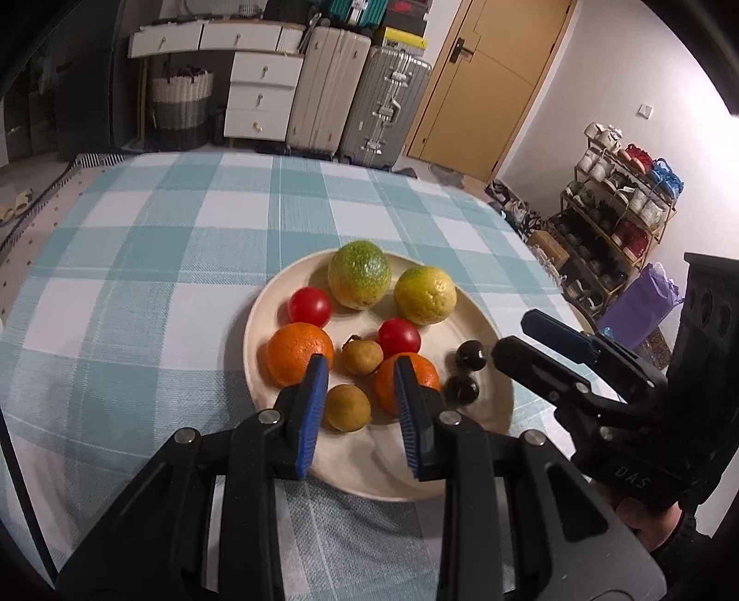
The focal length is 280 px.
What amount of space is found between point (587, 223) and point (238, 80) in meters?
2.124

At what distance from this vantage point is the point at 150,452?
11.0 centimetres

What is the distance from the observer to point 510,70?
4.851ft

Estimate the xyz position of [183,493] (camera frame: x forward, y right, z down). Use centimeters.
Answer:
(4.4, -4.3, 4.9)

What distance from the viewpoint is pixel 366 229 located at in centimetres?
31.7

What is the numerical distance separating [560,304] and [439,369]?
28.2cm

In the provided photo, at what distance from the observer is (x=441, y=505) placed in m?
0.139

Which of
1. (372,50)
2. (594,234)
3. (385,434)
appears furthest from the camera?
(594,234)

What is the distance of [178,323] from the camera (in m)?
0.173

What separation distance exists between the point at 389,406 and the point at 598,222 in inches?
67.78

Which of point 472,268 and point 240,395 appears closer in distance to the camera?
point 240,395

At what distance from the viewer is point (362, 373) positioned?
0.174 metres

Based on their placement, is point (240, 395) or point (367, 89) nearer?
point (240, 395)

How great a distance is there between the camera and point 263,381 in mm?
154

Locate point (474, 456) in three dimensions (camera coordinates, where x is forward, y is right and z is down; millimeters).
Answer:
(62, 30, 44)

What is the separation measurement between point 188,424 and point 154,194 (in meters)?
0.269

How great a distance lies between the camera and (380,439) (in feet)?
0.529

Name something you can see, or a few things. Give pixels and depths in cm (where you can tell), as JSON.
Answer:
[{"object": "tan door", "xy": [485, 79], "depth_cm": 155.8}, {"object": "shoe rack", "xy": [614, 217]}, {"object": "green-yellow citrus", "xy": [359, 275], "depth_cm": 19.7}, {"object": "cream plate", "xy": [370, 481], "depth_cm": 13.4}]
